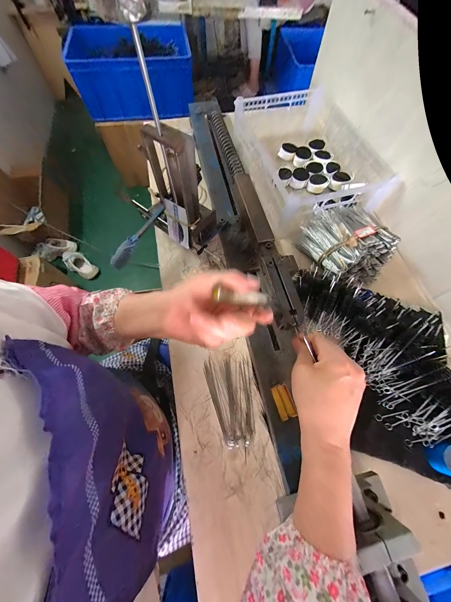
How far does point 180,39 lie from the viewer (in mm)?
1076

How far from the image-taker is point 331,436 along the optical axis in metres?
0.197

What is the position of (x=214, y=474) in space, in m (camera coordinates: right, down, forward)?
(-0.018, 0.299, 0.359)

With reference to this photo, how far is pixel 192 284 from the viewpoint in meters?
0.233

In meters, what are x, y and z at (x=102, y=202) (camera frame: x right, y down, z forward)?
(-0.778, -0.624, 1.319)

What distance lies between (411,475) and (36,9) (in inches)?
118.82

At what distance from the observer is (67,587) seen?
129 mm

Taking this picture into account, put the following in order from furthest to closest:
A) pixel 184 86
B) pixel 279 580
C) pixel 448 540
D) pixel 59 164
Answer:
1. pixel 59 164
2. pixel 184 86
3. pixel 448 540
4. pixel 279 580

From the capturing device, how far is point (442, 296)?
17.83 inches

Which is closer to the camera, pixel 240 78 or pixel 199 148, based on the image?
pixel 199 148

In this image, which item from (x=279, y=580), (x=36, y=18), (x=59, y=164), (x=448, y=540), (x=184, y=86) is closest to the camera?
(x=279, y=580)

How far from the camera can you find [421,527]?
325mm

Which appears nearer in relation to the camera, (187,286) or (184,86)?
(187,286)

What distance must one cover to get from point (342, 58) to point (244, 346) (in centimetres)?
75.1

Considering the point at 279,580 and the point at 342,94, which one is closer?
the point at 279,580

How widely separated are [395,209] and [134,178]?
1.439 metres

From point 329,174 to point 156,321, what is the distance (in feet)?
2.038

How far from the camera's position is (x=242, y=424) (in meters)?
0.384

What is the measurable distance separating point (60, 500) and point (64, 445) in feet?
0.107

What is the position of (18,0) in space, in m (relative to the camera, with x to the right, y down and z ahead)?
(-1.441, -2.093, 1.450)

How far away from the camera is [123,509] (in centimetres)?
19.0

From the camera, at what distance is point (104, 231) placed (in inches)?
51.29

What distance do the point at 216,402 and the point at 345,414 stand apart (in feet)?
0.821
